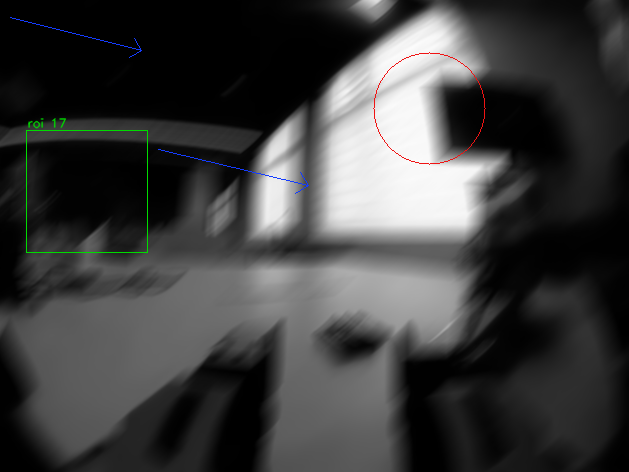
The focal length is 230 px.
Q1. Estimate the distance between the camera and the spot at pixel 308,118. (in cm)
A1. 286.6 cm from the camera.

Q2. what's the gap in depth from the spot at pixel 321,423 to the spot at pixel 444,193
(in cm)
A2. It's 112.8 cm farther away.

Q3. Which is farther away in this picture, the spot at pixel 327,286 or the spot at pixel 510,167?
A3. That would be the spot at pixel 510,167.

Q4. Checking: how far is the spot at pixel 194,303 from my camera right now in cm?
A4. About 37.3 cm from the camera.

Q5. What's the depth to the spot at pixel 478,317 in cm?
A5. That's 16.0 cm.

